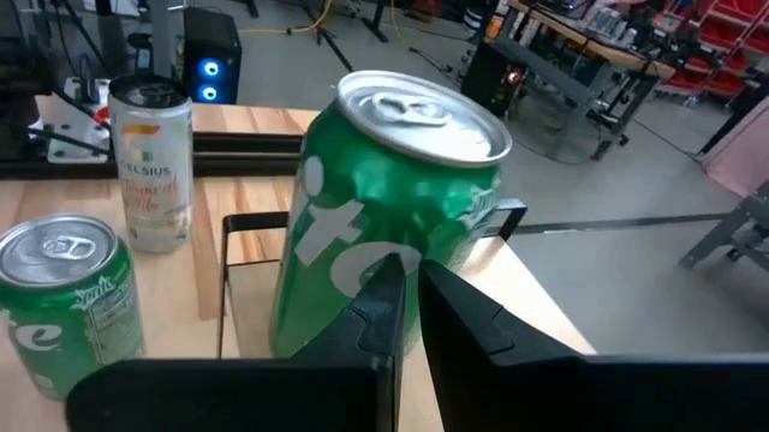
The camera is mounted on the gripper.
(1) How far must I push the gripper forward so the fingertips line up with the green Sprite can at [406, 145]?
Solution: The forward distance from the fingertips along the gripper's axis to the green Sprite can at [406, 145] is 0.010 m.
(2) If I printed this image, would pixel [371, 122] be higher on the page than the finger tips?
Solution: Yes.
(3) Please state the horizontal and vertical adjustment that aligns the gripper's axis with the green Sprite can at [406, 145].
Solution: In the gripper's frame, pointing the fingers straight at the green Sprite can at [406, 145] calls for a shift of 0.005 m to the left and 0.036 m up.
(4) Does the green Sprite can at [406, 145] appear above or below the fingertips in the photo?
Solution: The green Sprite can at [406, 145] appears above the fingertips in the photo.
